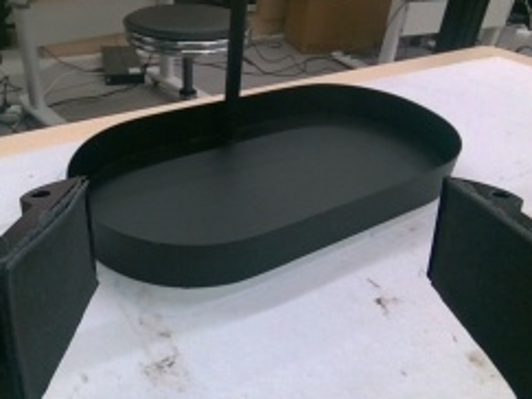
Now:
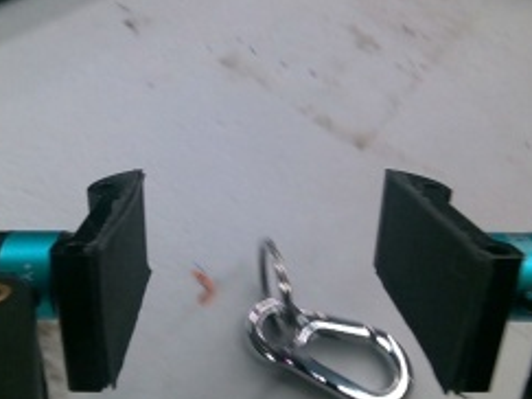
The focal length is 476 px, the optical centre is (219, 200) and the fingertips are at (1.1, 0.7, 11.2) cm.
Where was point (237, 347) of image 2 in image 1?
out of view
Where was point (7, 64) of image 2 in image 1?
[280, 329]
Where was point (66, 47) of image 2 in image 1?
[327, 319]
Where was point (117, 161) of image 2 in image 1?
out of view
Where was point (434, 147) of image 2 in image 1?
out of view
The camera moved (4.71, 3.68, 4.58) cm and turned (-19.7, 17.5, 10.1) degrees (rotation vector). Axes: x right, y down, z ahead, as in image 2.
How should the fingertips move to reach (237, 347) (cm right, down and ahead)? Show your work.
Match in image 1: out of view, so can't triangulate
Depth ≈ 13.7 cm
Right of the camera = (x - centre x) × depth / focal length = (237 - 219) × 13.7 / 476 = 0.5 cm
Down from the camera = (y - centre y) × depth / focal length = (347 - 200) × 13.7 / 476 = 4.2 cm
From the fingertips = (right, down, depth) - fingertips = (0.5, 4.2, 13.7) - (1.1, 0.7, 11.2) = (-0.6, 3.5, 2.5) cm
Is that point where the fingertips would close? no
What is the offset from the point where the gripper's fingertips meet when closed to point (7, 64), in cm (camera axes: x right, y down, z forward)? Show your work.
Match in image 1: (280, 329)
Lens distortion: small
Without the rotation = (280, 329) rotated by (19.7, -17.5, -10.1) degrees = (140, 163)
Disparity in x = 140 - 7 = 133 px
Pixels from centre = 140 - 219 = -79 px
Depth = (focal length × move right - pixels from centre × move ahead) / disparity = (476 × 4.71 - (-79) × 4.58) / 133 = (2241.96 - (-361.82)) / 133 = 2603.78 / 133 = 19.6 cm
Right of the camera = (x - centre x) × depth / focal length = (7 - 219) × 19.6 / 476 = -8.7 cm
Down from the camera = (y - centre y) × depth / focal length = (64 - 200) × 19.6 / 476 = -5.6 cm
From the fingertips = (right, down, depth) - fingertips = (-8.7, -5.6, 19.6) - (1.1, 0.7, 11.2) = (-9.8, -6.3, 8.4) cm
Is that point where the fingertips would close? no
